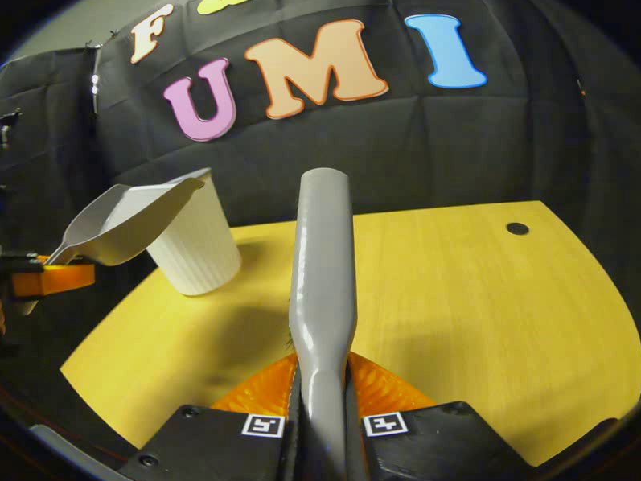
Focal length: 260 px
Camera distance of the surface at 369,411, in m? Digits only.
0.076
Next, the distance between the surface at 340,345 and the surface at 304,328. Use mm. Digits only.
18
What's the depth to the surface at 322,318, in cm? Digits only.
10.9
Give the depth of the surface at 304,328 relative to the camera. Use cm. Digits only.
10.7
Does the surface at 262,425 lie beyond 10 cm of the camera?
no
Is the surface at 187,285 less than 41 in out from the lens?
yes
